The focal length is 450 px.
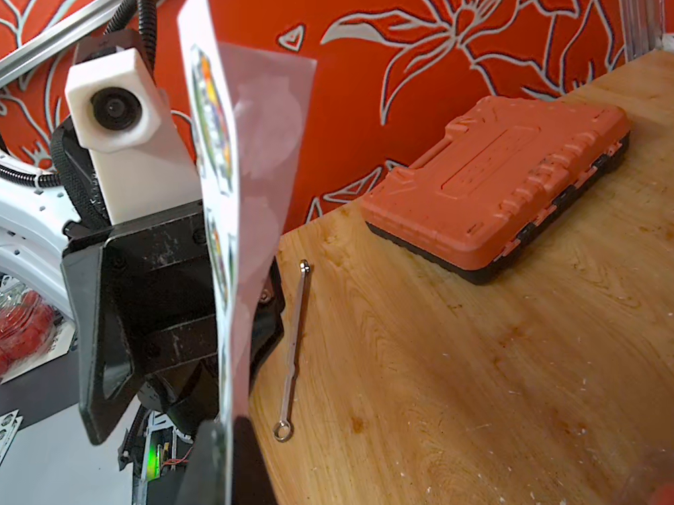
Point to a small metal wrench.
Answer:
[293,345]

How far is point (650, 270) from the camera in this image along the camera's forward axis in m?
0.51

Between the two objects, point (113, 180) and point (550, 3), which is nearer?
point (113, 180)

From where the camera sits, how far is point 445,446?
445 mm

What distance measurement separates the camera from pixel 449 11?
708mm

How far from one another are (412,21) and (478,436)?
0.54m

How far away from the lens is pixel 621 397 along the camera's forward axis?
436mm

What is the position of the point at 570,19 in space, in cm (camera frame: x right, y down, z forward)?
(35.3, -34.4, 77.2)

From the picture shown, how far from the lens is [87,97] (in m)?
0.16

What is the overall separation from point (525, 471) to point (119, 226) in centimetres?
36.8

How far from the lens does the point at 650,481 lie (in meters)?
0.36

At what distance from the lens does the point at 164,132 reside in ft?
0.58

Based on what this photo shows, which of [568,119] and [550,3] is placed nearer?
[568,119]

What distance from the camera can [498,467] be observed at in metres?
0.42

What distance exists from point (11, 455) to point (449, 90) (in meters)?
0.84

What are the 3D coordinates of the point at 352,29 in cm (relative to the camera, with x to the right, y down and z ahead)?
(2.2, -31.8, 67.7)

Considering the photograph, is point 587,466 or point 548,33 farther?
point 548,33

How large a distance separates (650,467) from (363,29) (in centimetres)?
56.5
